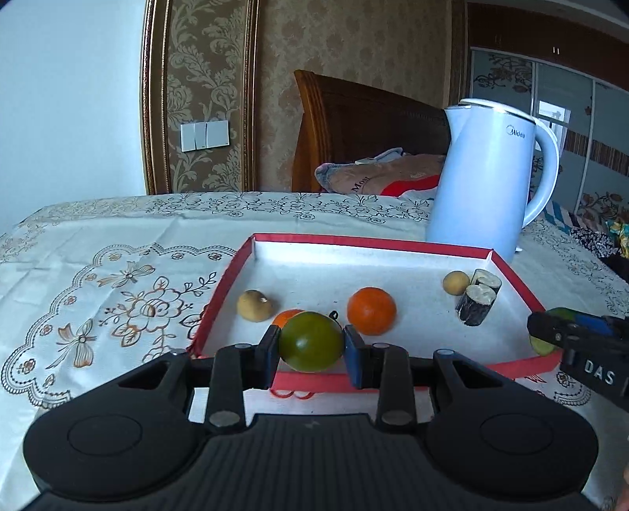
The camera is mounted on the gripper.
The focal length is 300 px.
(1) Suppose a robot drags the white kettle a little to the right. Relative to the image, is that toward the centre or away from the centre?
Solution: Away from the centre
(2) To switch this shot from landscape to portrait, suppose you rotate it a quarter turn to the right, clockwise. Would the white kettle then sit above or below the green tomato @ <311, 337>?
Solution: Below
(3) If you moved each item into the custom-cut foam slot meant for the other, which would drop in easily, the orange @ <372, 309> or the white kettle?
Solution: The orange
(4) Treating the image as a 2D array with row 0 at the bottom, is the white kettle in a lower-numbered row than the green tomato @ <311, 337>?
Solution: No
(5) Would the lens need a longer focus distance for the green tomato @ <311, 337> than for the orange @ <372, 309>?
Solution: No
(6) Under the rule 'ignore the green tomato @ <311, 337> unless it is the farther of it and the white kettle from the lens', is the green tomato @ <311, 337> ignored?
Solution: Yes
